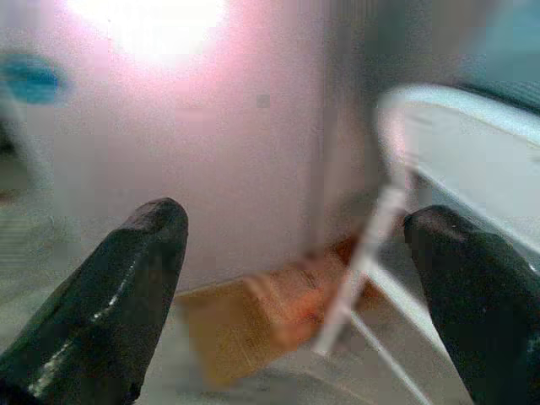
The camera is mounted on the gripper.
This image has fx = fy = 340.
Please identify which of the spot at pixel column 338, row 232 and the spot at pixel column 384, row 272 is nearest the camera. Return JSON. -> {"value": "spot at pixel column 384, row 272"}
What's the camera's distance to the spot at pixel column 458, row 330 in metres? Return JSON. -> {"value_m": 0.076}
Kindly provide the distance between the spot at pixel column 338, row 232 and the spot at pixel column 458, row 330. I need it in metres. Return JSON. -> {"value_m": 0.839}
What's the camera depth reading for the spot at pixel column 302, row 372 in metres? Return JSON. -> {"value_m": 0.871}
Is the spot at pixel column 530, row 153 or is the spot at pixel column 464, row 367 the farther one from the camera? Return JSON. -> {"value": "spot at pixel column 530, row 153"}
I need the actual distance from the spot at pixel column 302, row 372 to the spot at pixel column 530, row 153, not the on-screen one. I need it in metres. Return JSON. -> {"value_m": 0.770}
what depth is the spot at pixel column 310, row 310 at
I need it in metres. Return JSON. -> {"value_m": 0.860}
